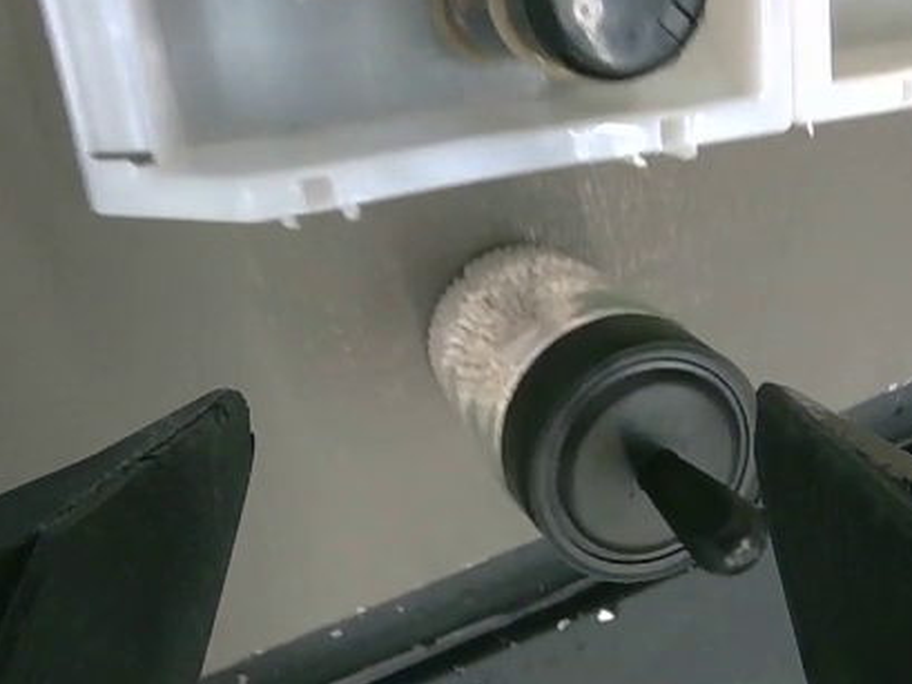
Relative to the hand, does the black cap at <627, 384> fall on the left or right?

right

Whether the white tray at <230, 94> is to the gripper's right.

no

Is the gripper going to be short of the black cap at <627, 384> even after moving 2cm in the direction it points?

yes

If the end effector travels 6cm straight along where it's pointed, does it stop short of the white tray at <230, 94>?

yes

